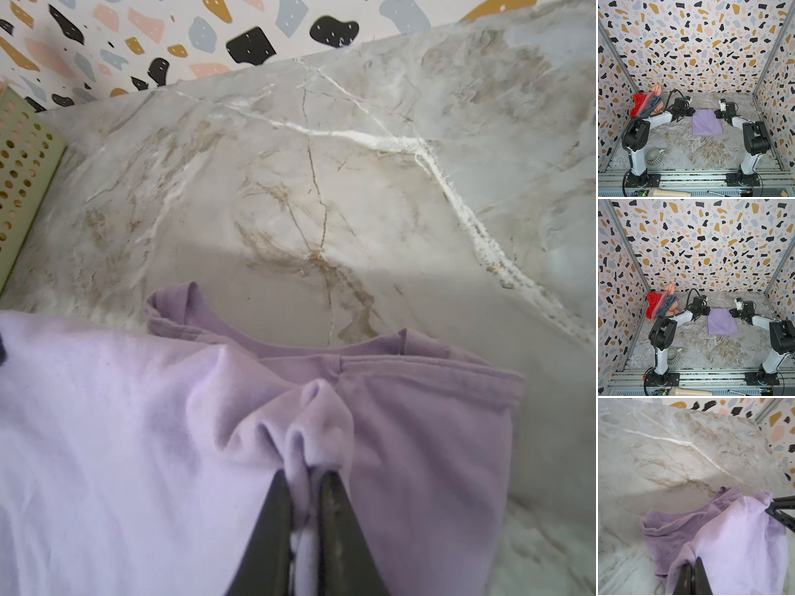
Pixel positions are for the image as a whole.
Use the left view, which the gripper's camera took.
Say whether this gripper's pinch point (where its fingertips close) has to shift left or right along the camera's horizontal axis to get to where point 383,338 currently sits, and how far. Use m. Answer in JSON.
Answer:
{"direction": "right", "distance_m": 0.045}

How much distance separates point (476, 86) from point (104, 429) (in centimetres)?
28.8

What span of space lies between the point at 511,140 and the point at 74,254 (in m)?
0.401

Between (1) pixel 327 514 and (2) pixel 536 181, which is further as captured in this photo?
(2) pixel 536 181

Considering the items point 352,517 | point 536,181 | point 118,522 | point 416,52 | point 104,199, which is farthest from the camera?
point 104,199

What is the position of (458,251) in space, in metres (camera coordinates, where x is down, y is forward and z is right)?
(-0.024, 0.185, 0.090)

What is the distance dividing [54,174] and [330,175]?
417 millimetres

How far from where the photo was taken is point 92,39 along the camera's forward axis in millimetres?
426

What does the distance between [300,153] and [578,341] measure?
216 mm

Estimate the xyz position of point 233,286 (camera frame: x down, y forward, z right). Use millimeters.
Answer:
(-8, 247, -47)

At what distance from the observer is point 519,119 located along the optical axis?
19.9 centimetres

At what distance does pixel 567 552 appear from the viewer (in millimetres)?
125

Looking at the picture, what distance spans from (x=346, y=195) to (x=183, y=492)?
0.189 meters

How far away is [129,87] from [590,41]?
522mm

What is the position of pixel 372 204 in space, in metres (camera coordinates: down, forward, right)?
(-0.058, 0.222, 0.050)

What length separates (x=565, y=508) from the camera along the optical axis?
0.130 m

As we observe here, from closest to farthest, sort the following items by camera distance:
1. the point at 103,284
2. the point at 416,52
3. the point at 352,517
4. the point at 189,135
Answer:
1. the point at 352,517
2. the point at 416,52
3. the point at 103,284
4. the point at 189,135

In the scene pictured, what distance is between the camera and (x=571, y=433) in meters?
0.137

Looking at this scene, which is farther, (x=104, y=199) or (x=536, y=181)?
(x=104, y=199)

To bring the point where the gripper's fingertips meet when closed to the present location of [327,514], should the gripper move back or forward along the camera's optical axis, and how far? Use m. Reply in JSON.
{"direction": "back", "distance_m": 0.019}

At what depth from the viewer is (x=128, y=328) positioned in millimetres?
279

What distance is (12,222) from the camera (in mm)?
407

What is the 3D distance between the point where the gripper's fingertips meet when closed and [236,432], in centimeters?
3.0

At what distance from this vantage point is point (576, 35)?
20.4 cm

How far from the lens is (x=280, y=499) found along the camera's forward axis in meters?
0.080

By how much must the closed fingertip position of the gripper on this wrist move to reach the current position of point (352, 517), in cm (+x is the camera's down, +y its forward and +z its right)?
(-0.4, -2.0, 1.1)

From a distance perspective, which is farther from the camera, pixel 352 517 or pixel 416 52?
pixel 416 52
